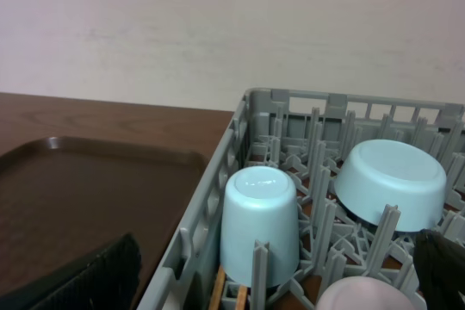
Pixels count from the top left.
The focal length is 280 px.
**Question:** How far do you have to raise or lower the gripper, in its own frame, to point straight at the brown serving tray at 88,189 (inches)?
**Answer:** 4.9 inches down.

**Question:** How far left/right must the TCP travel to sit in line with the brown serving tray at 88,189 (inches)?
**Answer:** 9.5 inches to the left.

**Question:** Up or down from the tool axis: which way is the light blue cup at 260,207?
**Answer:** Down.

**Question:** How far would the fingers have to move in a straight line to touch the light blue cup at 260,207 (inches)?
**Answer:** 4.5 inches.

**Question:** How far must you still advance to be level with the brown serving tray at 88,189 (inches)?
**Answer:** 9.4 inches.

